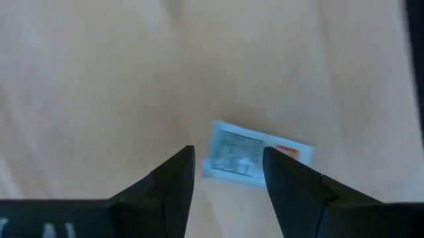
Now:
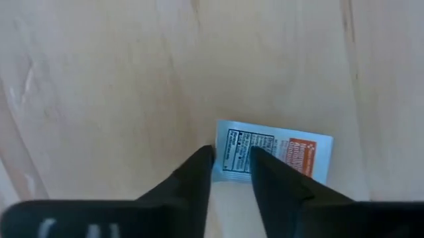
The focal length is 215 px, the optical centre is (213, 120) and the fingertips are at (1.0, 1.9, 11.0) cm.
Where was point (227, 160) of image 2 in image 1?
[219, 159]
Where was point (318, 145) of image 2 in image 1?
[301, 154]
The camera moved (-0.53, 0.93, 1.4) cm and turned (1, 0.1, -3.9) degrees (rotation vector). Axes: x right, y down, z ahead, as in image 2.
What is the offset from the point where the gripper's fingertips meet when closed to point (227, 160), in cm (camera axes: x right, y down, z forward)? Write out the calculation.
Match in image 1: (219, 159)
Lens distortion: small
Corrected for the turn = (219, 159) rotated by (-1, -0.1, 3.9) degrees = (216, 163)
Shift in x = 216 − 227 = -11 px
Pixels from centre = 216 − 213 = 3 px
Depth = (focal length × move right − pixels from centre × move ahead) ÷ shift = (215 × (-0.53) − 3 × 1.4) ÷ (-11) = (-113.95 − 4.2) ÷ (-11) = -118.15 ÷ (-11) = 10.7 cm
Right of the camera = (x − centre x) × depth ÷ focal length = (227 − 213) × 10.7 ÷ 215 = 0.7 cm
Down from the camera = (y − centre y) × depth ÷ focal length = (160 − 120) × 10.7 ÷ 215 = 2.0 cm
From the fingertips = (right, down, depth) − fingertips = (0.7, 2.0, 10.7) − (1.0, 1.9, 11.0) = (-0.3, 0.1, -0.3) cm
Between the fingers? yes
